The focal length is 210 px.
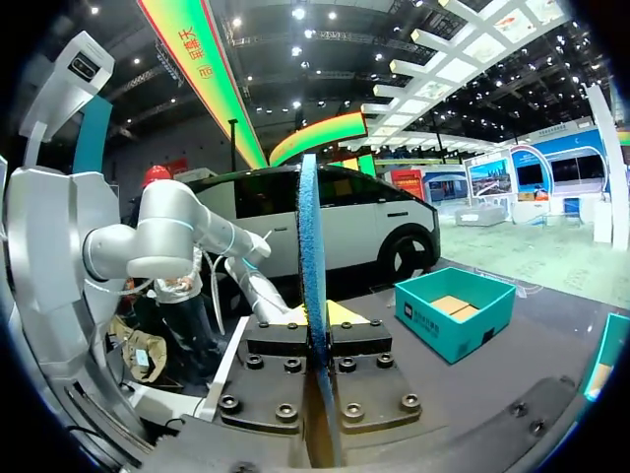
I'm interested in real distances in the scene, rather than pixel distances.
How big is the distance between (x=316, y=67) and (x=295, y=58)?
2.271 feet

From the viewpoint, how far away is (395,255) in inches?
112.50

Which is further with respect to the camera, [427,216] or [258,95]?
[258,95]

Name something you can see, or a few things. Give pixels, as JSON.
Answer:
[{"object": "insole", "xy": [313, 297]}]

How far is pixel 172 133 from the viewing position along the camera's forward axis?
17.655 feet

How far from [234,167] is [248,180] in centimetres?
398.6

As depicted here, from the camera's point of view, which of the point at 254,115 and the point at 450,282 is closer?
the point at 450,282

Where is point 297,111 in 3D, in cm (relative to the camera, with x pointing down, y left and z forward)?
(-384.6, 72.8, 620.8)

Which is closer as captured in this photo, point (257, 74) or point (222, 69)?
point (222, 69)

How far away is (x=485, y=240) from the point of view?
392.0 centimetres

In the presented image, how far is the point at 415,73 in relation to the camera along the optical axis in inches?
180.38

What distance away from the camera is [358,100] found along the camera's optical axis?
609.8cm

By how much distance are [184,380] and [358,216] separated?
2.770 m

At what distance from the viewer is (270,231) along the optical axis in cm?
257.9

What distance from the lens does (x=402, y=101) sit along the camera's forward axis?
5.754m

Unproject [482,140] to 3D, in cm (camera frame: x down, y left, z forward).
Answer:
(-370.0, -696.8, 631.1)

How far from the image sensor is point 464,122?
641.4 cm

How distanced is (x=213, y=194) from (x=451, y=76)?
7.379 metres
